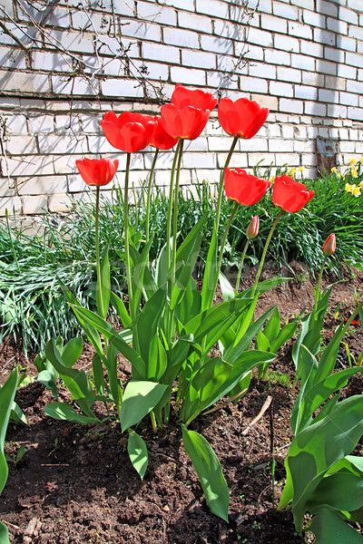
**What depth does the camera see the brick at (42, 185) at? (in m) Leave out the unit.**
2.40

**Estimate depth: the point at (17, 73). (in m) Leave out the unit.**
2.26

**Estimate the camera's range to the point at (307, 234). (in m) Leave out the unit.**
2.34

